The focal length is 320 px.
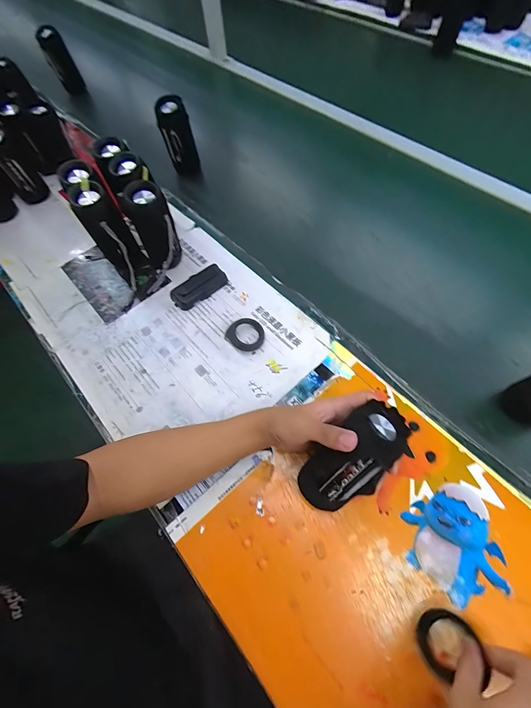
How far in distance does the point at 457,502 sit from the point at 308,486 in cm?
20.0

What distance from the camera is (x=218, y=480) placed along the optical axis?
1.446 feet

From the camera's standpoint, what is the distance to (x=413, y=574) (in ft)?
1.244

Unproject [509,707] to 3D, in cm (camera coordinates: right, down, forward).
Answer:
(19.2, 27.8, 24.8)

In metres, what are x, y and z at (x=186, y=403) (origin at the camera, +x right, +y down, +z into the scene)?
(-0.126, 0.078, 0.504)

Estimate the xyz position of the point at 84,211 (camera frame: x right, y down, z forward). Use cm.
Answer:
(-29.7, -23.4, 51.9)

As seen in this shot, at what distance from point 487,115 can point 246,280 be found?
1145 mm

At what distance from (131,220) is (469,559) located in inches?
30.69

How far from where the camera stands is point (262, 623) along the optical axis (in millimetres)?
372

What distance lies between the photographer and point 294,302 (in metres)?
0.574

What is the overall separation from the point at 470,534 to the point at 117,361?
22.67 inches

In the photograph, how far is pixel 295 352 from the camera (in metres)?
0.527

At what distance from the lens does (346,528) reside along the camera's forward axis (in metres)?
0.404

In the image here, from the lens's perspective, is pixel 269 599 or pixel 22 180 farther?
pixel 22 180

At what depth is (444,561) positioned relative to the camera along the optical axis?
0.382 metres

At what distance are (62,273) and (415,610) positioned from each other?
810 mm

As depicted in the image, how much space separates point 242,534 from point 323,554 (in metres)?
0.106

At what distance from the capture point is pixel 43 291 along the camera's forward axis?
25.62 inches

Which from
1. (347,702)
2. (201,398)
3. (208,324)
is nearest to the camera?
(347,702)

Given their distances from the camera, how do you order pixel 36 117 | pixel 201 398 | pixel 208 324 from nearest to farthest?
pixel 201 398 < pixel 208 324 < pixel 36 117

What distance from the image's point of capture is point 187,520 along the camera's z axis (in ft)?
1.382

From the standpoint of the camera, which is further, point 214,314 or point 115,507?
point 214,314

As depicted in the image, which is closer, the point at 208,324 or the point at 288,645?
the point at 288,645
